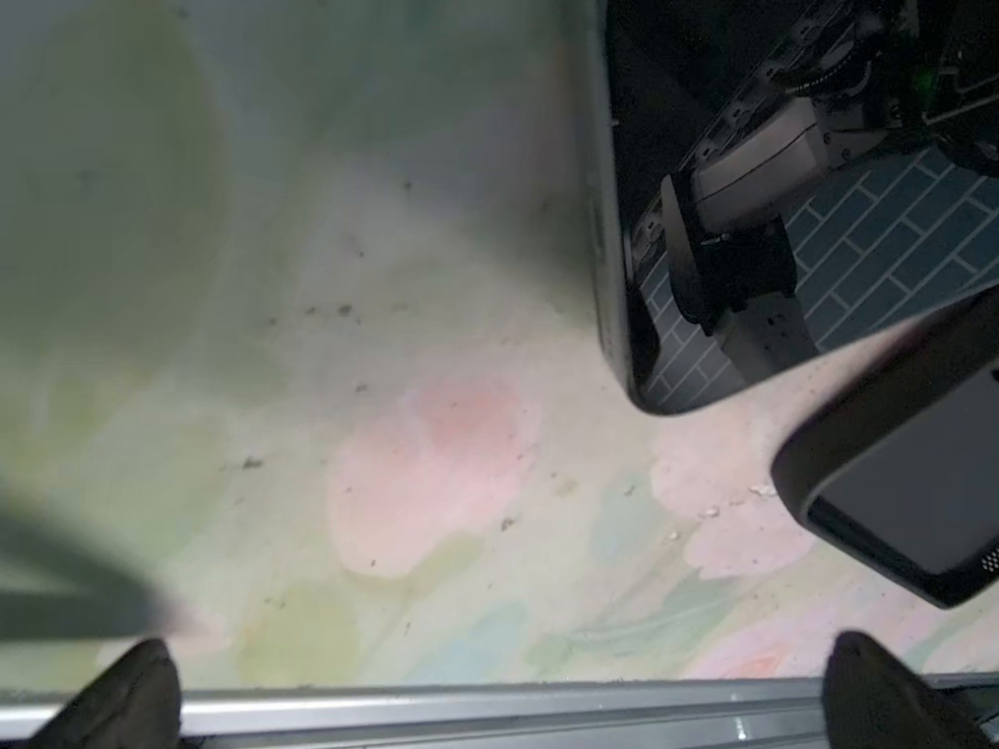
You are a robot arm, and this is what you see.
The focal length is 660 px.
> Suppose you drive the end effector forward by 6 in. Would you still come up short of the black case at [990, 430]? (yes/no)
No.
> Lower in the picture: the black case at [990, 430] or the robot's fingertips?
The robot's fingertips.
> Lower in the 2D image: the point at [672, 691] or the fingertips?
The point at [672, 691].
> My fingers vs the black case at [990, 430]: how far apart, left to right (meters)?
0.122 m right.
